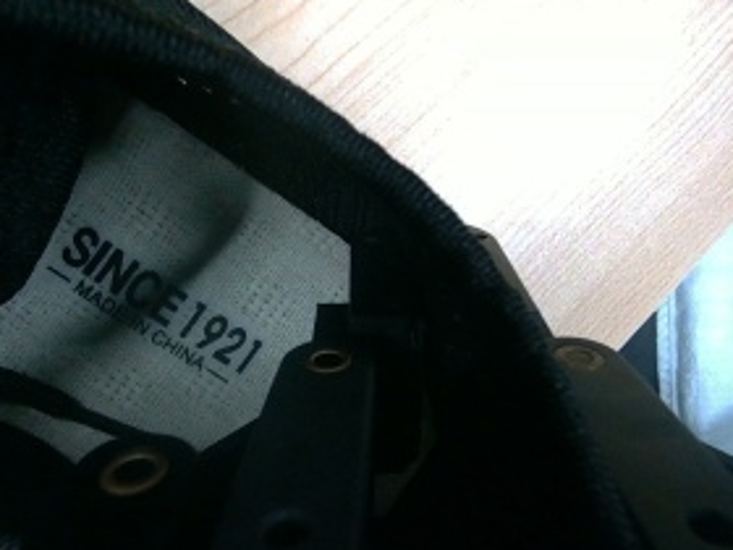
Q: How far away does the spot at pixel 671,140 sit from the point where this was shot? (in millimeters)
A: 170 millimeters.
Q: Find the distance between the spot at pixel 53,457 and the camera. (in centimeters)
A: 12.6 centimeters.
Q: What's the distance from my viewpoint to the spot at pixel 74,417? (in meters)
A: 0.129 meters.
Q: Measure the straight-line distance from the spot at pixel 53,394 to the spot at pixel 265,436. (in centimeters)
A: 8.5 centimeters.
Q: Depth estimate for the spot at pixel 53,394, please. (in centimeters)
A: 12.7 centimeters.
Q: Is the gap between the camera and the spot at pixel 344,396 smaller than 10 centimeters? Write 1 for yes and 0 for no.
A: 1
